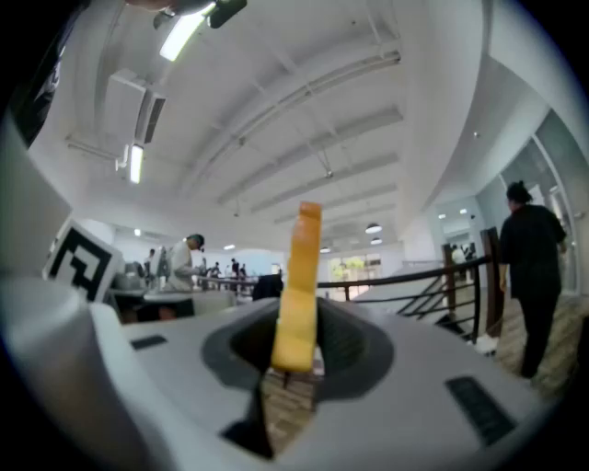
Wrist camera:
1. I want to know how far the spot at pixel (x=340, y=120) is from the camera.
approximately 207 centimeters
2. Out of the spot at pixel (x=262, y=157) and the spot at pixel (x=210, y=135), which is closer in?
the spot at pixel (x=210, y=135)
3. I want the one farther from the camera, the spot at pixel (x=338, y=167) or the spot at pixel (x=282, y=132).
the spot at pixel (x=338, y=167)
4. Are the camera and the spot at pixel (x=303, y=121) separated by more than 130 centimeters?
yes
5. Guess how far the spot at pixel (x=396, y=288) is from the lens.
approximately 213 centimeters
